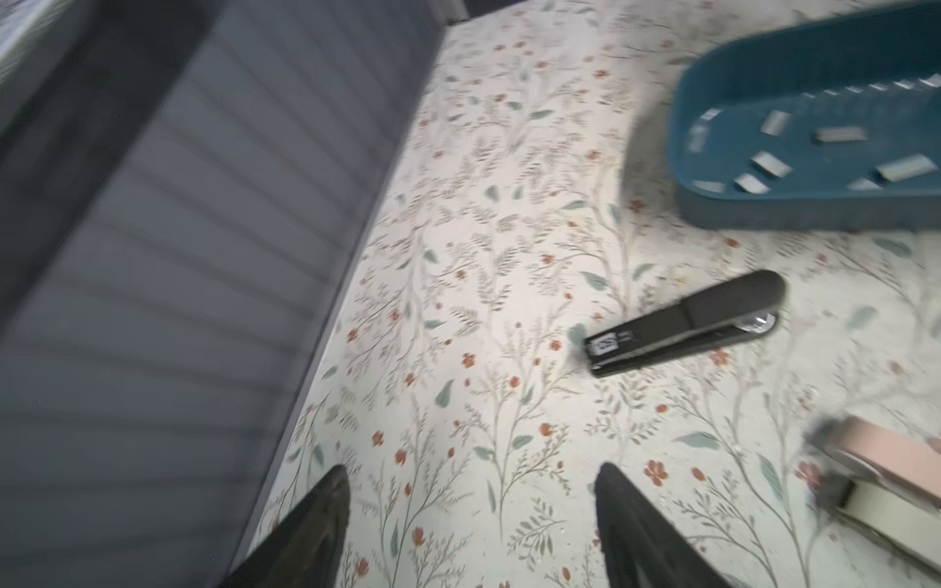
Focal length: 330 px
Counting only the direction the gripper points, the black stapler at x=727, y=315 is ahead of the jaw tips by 14cm.
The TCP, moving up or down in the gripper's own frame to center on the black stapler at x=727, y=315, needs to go 3cm down.
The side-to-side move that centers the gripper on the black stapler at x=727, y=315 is 19cm to the right.
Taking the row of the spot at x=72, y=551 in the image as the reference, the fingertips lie above it.
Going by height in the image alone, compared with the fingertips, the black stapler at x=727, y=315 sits higher.
